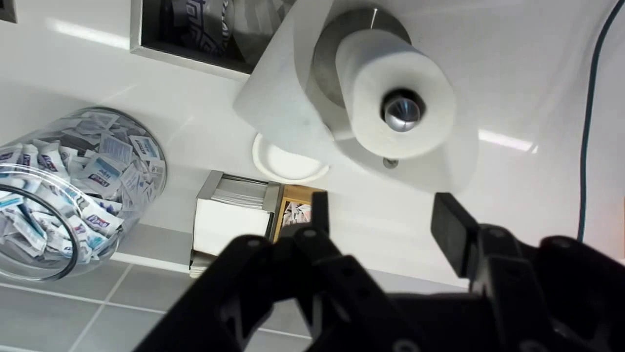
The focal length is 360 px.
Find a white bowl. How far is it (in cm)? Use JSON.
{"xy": [288, 161], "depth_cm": 66.4}
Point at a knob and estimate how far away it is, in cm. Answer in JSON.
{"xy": [402, 115], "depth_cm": 32.6}
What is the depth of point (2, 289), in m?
0.578
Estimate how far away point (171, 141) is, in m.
0.680
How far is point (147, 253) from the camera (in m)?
0.695
